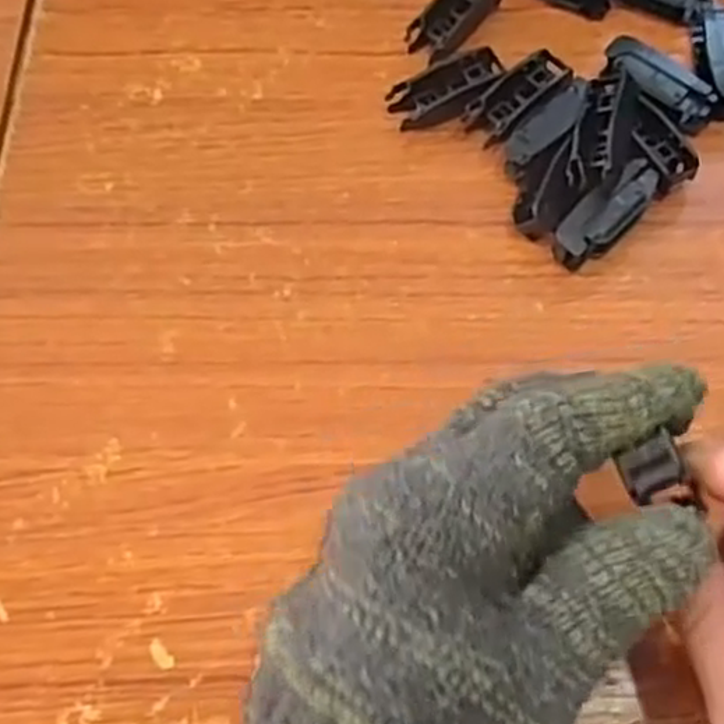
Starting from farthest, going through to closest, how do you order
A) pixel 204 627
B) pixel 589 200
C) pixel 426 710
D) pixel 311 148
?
pixel 311 148, pixel 589 200, pixel 204 627, pixel 426 710

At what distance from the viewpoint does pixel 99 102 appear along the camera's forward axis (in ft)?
1.305

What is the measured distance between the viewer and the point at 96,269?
0.368 metres

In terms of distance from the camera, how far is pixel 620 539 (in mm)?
238

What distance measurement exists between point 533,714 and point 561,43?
11.13 inches

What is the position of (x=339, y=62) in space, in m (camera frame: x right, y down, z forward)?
(-0.009, -0.126, 0.404)

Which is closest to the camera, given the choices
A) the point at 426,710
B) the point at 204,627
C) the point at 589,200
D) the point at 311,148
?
the point at 426,710

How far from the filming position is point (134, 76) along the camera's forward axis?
15.86 inches

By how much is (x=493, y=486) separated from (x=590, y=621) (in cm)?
4.1

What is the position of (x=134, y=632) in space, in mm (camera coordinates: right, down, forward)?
(-70, 85, 317)

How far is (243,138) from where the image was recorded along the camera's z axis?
390 millimetres

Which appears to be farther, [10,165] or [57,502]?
[10,165]

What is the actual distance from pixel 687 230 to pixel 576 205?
0.049 meters

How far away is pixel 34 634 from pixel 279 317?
5.11 inches

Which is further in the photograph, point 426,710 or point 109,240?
point 109,240

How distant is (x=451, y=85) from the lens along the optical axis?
38.1 centimetres

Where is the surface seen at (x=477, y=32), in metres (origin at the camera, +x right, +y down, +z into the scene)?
(0.049, -0.141, 0.404)

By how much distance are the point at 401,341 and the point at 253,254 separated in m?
0.066

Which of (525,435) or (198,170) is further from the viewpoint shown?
(198,170)

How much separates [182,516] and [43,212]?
13.3cm

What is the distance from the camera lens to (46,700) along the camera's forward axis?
1.024 ft

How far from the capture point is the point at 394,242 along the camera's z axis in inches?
14.46

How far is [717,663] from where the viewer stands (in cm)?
24.9
